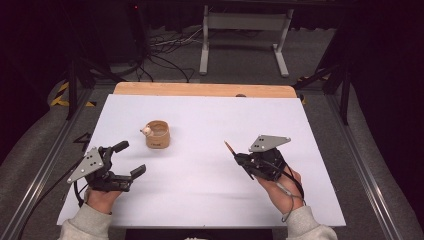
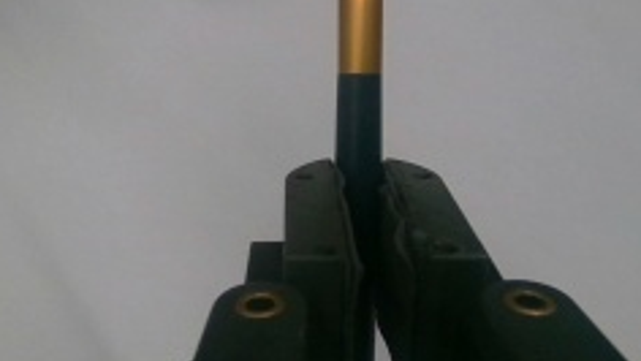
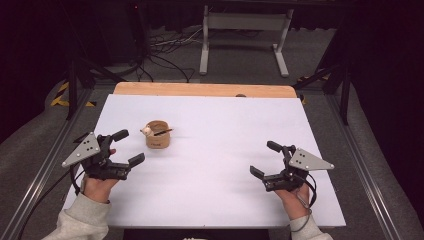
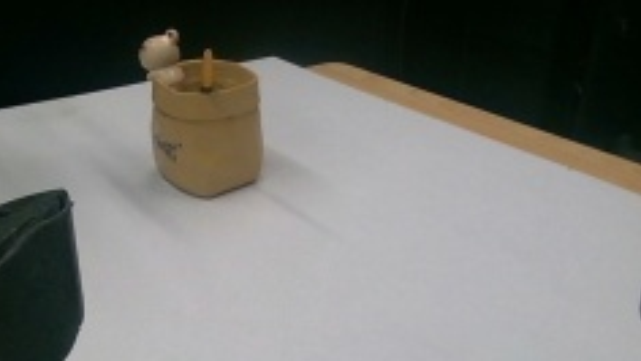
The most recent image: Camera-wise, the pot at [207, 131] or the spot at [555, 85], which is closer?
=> Pretty sure it's the pot at [207, 131].
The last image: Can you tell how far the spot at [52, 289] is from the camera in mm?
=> Approximately 80 mm.
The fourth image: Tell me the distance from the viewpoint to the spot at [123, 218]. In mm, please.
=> Its depth is about 381 mm.
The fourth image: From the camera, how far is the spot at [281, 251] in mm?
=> Its depth is about 354 mm.
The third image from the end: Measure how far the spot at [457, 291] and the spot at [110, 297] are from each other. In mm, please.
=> They're about 177 mm apart.
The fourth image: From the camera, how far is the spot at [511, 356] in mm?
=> Somewhere near 280 mm.
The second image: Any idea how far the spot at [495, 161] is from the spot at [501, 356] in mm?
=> Approximately 209 mm.
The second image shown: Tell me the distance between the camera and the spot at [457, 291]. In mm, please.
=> Around 73 mm.
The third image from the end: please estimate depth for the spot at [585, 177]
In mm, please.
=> Maybe 259 mm.
